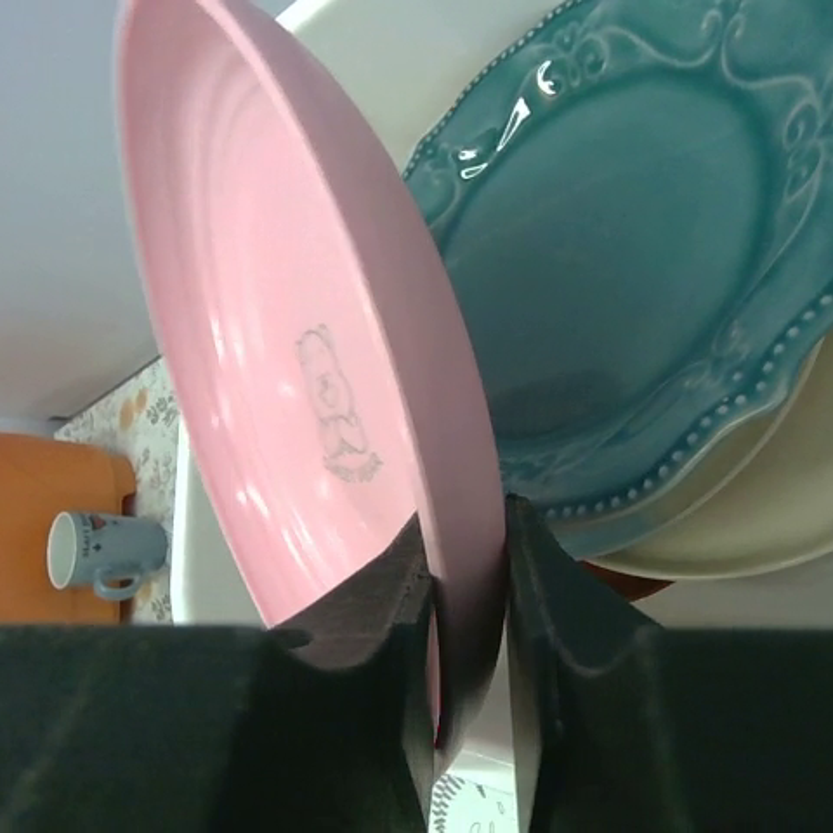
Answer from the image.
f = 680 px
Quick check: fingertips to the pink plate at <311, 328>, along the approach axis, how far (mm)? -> 63 mm
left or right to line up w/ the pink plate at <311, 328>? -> left
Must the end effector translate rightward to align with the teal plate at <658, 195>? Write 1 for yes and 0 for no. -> 1
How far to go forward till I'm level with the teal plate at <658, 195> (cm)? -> 10.3 cm
